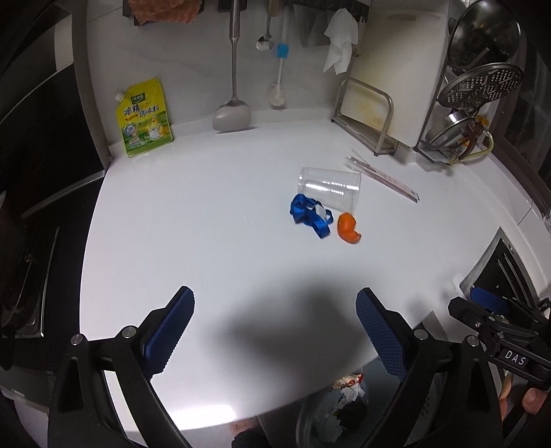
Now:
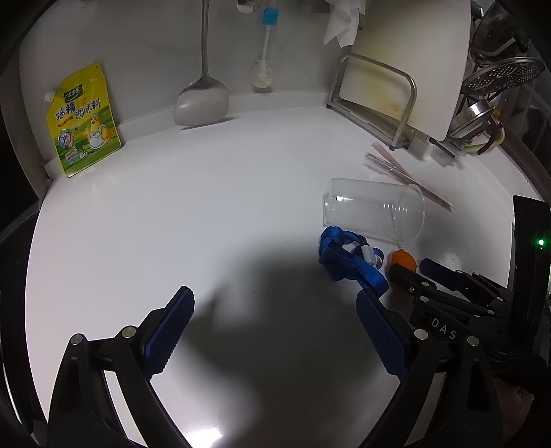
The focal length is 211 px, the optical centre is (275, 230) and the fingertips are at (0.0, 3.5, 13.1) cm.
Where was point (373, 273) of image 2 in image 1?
[320, 222]
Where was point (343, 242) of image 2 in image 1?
[306, 204]
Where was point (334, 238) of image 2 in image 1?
[300, 200]
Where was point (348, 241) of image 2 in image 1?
[310, 204]
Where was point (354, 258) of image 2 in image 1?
[310, 211]
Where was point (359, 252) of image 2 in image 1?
[313, 209]
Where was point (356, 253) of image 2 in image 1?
[312, 209]
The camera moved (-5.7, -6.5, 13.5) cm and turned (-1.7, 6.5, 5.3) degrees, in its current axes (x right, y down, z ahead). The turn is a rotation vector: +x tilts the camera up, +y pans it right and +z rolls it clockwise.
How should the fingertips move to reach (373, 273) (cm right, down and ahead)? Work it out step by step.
Same point in image 1: (320, 222)
Lens distortion: too large to triangulate
Depth by eye ≈ 16.2 cm
Right of the camera ≈ 8.3 cm
Down from the camera ≈ 3.6 cm
Offset = (right, down, depth) - fingertips = (8.3, 3.6, 16.2) - (0.0, 3.5, 13.1) = (8.3, 0.1, 3.1) cm
Would the fingertips close on that exact spot? no
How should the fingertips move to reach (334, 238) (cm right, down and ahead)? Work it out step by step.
Same point in image 1: (300, 200)
Lens distortion: small
Corrected for the turn = (300, 200) rotated by (1.7, -6.5, -5.3) degrees = (273, 193)
Parallax in x = 273 - 334 = -61 px
Pixels from centre = 273 - 275 = -2 px
Depth = (focal length × move right - pixels from centre × move ahead) / parallax = (211 × (-5.7) - (-2) × 13.5) / (-61) = (-1202.7 - (-27)) / (-61) = -1175.7 / (-61) = 19.3 cm
Right of the camera ≈ 5.5 cm
Down from the camera ≈ 0.8 cm
Offset = (right, down, depth) - fingertips = (5.5, 0.8, 19.3) - (0.0, 3.5, 13.1) = (5.5, -2.7, 6.2) cm
Would the fingertips close on that exact spot? no
